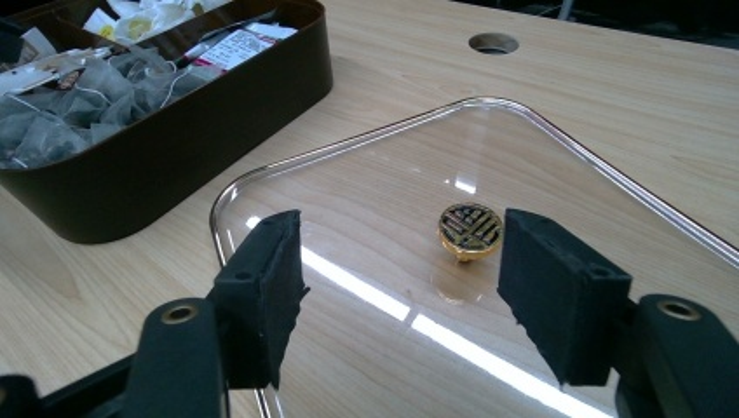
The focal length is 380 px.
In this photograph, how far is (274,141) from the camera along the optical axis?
0.974 ft

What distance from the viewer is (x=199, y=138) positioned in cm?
24.7

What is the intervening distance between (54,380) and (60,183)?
0.324ft

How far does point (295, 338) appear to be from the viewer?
190mm

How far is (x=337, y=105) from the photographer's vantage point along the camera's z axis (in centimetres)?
32.5

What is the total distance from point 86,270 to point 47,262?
28 millimetres

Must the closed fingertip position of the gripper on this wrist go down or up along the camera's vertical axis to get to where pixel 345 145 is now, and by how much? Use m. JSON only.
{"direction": "up", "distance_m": 0.058}

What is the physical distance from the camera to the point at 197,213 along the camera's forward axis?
25.0cm

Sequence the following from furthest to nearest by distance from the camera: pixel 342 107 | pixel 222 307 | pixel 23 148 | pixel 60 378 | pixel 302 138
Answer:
1. pixel 342 107
2. pixel 302 138
3. pixel 23 148
4. pixel 60 378
5. pixel 222 307

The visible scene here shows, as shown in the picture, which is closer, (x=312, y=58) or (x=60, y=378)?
(x=60, y=378)

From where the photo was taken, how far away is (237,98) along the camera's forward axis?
0.849 ft

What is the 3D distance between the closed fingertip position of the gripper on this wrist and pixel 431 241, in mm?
117

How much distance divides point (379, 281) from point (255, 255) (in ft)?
0.45

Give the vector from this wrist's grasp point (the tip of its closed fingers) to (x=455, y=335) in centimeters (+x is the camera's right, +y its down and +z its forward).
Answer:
(3.4, 5.4, 7.4)

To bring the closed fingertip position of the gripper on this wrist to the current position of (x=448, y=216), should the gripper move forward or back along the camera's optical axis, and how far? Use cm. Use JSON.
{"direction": "forward", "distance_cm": 8.9}

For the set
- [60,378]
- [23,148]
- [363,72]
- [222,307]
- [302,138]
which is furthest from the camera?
[363,72]

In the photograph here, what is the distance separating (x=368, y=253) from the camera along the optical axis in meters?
0.22

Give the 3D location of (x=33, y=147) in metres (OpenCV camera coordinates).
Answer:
(-0.194, -0.037, 0.218)

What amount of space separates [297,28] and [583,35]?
29.2 cm

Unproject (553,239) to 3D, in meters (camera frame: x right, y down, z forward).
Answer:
(0.041, 0.007, 0.084)

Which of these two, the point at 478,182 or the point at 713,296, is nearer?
the point at 713,296

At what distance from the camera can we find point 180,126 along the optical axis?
0.763ft

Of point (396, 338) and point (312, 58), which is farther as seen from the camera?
point (312, 58)

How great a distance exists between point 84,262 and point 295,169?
142 millimetres

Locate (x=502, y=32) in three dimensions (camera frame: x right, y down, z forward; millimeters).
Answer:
(144, -190, 402)

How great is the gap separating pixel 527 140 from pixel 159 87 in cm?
26.2

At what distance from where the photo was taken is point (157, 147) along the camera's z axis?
0.23 metres
